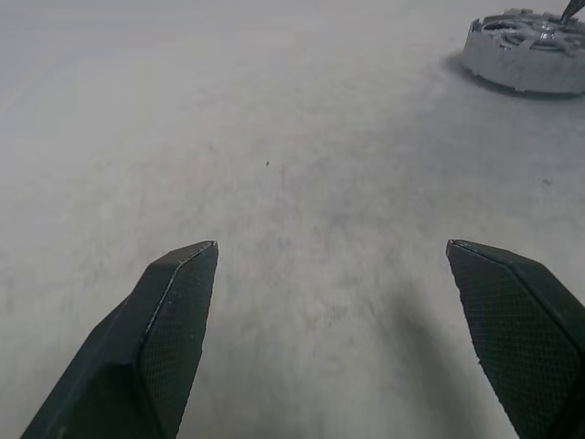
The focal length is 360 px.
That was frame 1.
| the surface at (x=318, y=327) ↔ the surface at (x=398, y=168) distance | 9.3 centimetres |
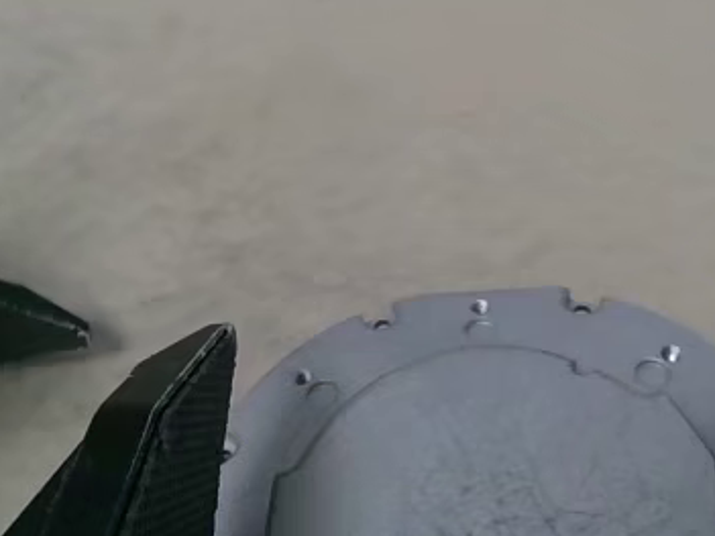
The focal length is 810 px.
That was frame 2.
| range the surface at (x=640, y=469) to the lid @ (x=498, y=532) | 1.9 centimetres |
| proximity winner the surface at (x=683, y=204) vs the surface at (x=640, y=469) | the surface at (x=640, y=469) |
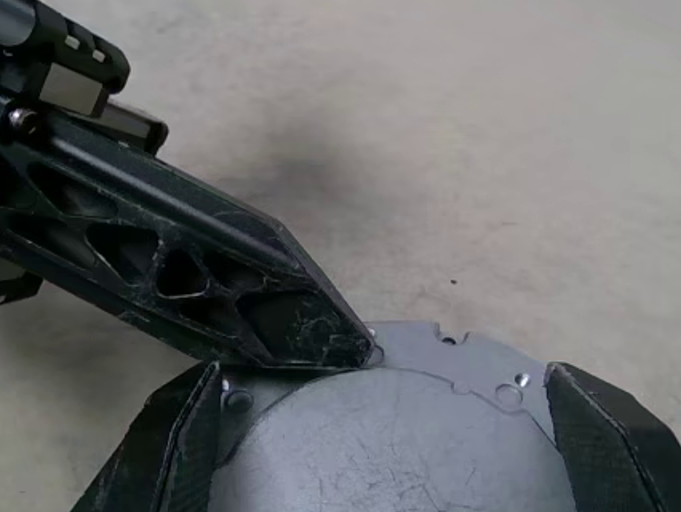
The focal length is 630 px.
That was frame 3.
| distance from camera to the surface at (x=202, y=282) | 10.4 centimetres |
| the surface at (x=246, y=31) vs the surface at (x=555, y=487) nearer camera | the surface at (x=555, y=487) |
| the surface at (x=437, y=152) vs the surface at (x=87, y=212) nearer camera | the surface at (x=87, y=212) |
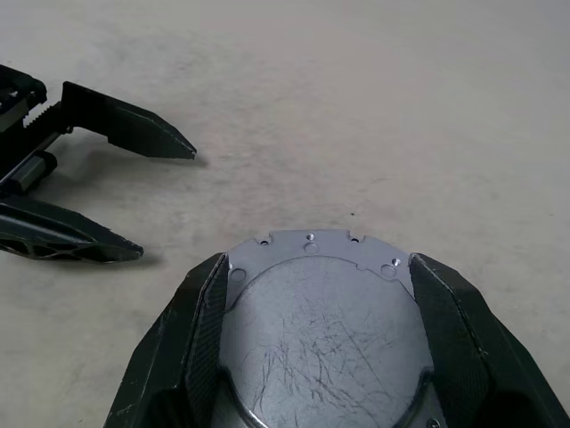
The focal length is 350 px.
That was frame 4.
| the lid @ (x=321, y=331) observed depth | 9.4 centimetres |
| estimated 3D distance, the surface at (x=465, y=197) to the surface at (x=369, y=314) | 11.6 centimetres |
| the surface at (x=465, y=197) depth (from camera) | 18.2 centimetres |
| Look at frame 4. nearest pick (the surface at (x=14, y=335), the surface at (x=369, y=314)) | the surface at (x=369, y=314) |
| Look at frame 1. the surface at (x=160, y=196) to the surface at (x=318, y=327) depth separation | 4.6 centimetres |
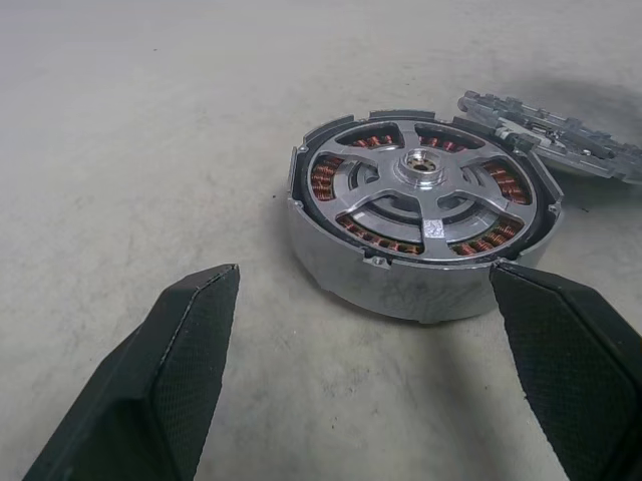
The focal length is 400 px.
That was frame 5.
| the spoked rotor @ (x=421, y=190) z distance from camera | 12.3 centimetres |
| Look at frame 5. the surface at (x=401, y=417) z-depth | 9.9 centimetres |
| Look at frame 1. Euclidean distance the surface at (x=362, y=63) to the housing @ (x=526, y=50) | 10.2 centimetres |
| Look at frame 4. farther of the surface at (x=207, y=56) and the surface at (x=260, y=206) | the surface at (x=207, y=56) |
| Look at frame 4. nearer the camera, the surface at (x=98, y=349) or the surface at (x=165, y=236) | the surface at (x=98, y=349) |
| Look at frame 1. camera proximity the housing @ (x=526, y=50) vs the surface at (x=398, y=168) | the surface at (x=398, y=168) |
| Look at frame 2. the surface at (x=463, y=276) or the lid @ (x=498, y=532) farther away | the surface at (x=463, y=276) |
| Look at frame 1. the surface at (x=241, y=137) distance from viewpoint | 19.1 centimetres |
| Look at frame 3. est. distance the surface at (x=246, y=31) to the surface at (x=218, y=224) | 20.4 centimetres |
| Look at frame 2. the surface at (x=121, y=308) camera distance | 18.7 centimetres |
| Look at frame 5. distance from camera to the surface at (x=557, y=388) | 7.3 centimetres |
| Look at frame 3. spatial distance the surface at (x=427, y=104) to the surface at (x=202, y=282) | 16.2 centimetres |
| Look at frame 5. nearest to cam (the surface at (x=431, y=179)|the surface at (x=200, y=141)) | the surface at (x=431, y=179) |
